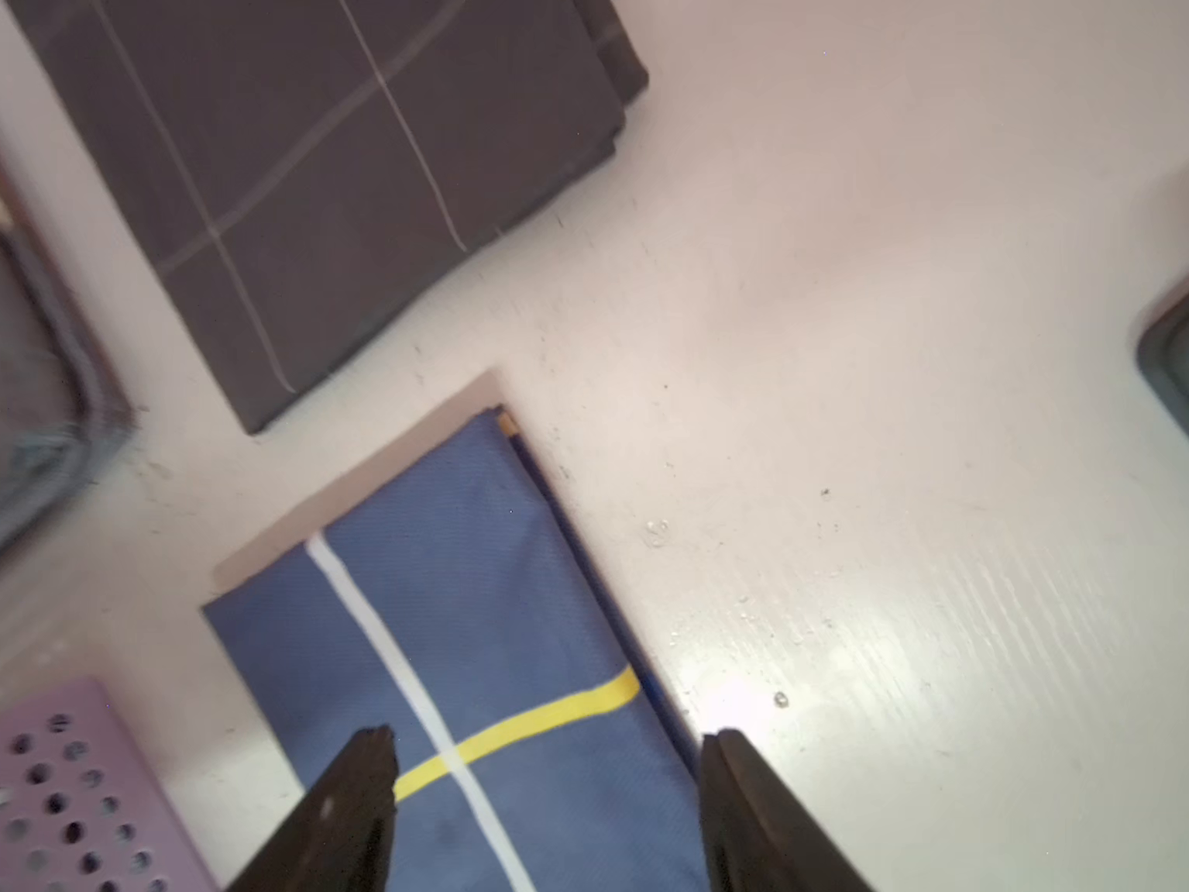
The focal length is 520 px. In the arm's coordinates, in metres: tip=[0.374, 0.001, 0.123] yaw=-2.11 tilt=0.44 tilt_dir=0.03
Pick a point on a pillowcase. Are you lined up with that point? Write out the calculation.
Pillowcase: pixel (483, 613)
Spot straight below the gripper: (637, 577)
Offset right in the picture ≈ -0.062 m
Offset up in the picture ≈ -0.017 m
Picture right, in the arm's axes = (cos(yaw), sin(yaw)) = (cos(-2.11), sin(-2.11)) = (-0.513, -0.858)
Picture up, in the arm's axes = (-sin(yaw), cos(yaw)) = (0.858, -0.513)
Move = offset right × picture right + offset up × picture up = -0.062 × (-0.513, -0.858) + (-0.017) × (0.858, -0.513) = (0.017, 0.062) m
Goal = tip + move = (0.374, 0.001) + (0.017, 0.062) = (0.391, 0.063) m
Distance to move = √(0.017² + 0.062²) = 0.064 m
Lined up (within 0.02 m)? 0.064 ≥ 0.02, so no
